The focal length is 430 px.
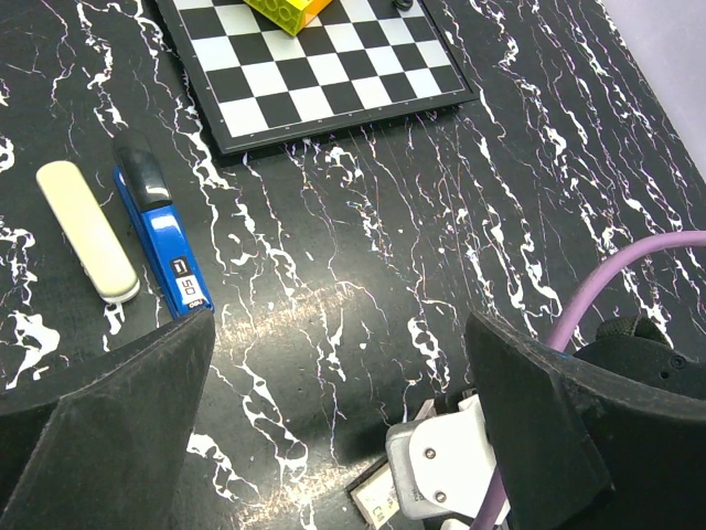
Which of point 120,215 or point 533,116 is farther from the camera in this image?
point 533,116

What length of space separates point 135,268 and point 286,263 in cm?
12.5

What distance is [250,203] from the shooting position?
39.8 centimetres

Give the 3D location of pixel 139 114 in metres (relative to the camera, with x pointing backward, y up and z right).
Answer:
(-0.387, 0.139, -0.186)

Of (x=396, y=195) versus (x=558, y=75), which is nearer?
(x=396, y=195)

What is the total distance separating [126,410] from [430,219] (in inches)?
15.89

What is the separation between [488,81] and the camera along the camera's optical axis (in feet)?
1.823

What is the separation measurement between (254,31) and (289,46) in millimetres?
37

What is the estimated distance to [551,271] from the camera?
49.6 centimetres

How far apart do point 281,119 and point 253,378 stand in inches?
9.39

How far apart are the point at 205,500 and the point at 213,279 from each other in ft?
0.556

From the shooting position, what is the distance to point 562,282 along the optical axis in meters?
0.496

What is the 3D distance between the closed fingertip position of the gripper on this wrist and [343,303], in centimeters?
25.0

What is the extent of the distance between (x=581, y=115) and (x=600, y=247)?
0.657 ft

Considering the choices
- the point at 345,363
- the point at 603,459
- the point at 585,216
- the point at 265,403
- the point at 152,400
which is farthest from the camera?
the point at 585,216

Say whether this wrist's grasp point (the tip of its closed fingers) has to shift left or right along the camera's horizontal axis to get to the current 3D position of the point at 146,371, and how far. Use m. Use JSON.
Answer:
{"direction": "left", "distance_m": 0.043}

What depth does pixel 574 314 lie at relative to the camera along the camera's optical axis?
6.23 inches

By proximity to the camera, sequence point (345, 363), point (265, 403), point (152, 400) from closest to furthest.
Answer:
point (152, 400), point (265, 403), point (345, 363)

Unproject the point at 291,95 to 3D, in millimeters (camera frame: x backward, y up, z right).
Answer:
(-422, 169, -52)

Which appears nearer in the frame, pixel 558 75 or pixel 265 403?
pixel 265 403

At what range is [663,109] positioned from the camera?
26.66 inches

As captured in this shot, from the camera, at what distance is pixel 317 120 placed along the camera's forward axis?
42.3cm

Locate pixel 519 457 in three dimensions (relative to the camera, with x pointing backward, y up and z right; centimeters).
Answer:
(-10.6, -4.7, 4.3)

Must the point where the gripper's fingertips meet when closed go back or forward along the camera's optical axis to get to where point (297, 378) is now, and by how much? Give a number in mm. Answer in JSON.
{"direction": "forward", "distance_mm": 216}

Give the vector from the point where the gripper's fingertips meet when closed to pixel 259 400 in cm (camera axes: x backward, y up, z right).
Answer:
(-20.1, -8.9, -6.7)

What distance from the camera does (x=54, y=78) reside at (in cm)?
37.1

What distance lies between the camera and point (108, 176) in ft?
1.188
